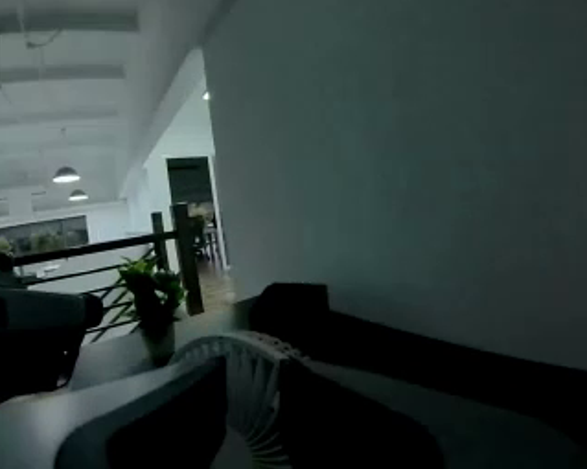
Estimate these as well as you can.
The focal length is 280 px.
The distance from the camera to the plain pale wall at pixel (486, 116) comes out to 0.49 m.
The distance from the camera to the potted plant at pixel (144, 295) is 0.66 m.
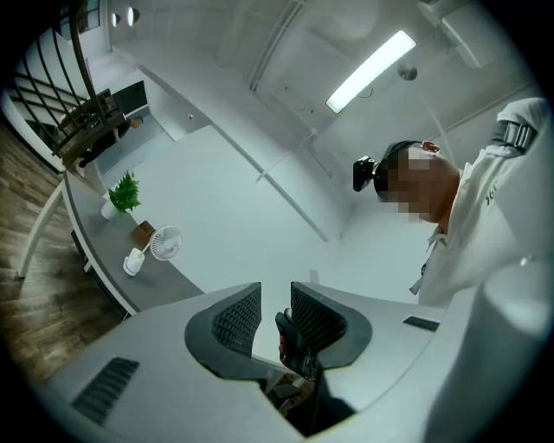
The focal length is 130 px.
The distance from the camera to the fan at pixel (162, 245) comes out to 0.42 m.
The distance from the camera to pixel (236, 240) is 1.27 m.
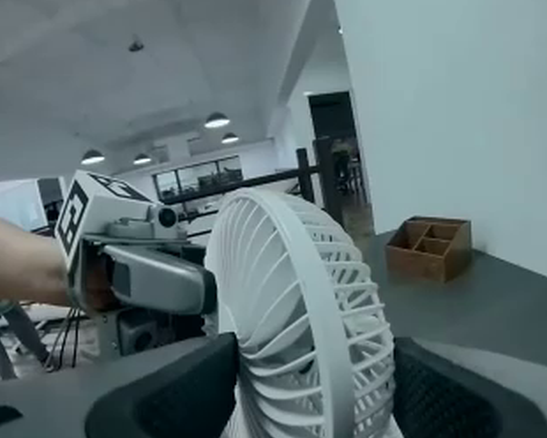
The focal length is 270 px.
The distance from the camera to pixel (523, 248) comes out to 0.50 m.
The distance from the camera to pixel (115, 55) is 3.54 m.
